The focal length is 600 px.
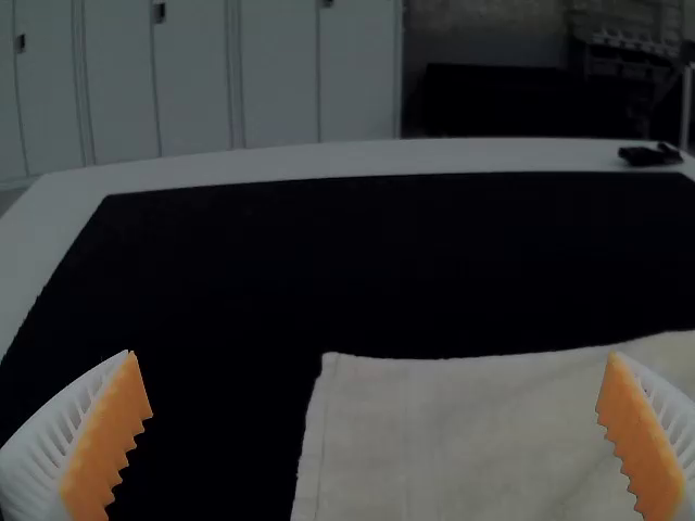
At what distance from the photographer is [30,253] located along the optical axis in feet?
2.177

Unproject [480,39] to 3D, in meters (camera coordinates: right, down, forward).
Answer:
(0.667, -1.522, 3.621)

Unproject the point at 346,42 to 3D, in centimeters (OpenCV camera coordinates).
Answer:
(-17.9, -128.3, 314.6)

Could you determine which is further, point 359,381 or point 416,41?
point 416,41

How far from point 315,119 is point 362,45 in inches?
20.39

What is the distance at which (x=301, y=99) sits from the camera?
10.722 feet

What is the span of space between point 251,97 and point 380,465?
314.6cm

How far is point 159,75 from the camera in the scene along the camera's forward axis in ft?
9.960

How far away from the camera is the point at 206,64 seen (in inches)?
120.66

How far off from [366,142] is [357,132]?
2403 mm

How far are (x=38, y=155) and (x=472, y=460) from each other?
358.5 cm

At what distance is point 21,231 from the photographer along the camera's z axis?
2.405 feet

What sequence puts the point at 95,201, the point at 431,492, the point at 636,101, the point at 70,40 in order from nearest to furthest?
the point at 431,492, the point at 95,201, the point at 70,40, the point at 636,101

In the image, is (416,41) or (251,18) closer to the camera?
(251,18)

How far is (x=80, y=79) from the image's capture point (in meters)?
2.934

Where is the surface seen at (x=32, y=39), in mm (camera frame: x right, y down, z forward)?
(-2094, -1399, 2736)

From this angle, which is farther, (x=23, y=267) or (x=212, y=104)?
(x=212, y=104)

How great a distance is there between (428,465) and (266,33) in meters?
3.118

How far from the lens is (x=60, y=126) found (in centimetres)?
303.6

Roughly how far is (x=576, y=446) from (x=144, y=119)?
3312mm

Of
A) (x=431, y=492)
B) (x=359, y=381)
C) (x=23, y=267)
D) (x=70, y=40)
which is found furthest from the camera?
(x=70, y=40)

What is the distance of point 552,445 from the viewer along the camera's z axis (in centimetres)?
36.6

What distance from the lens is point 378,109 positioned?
3.370m
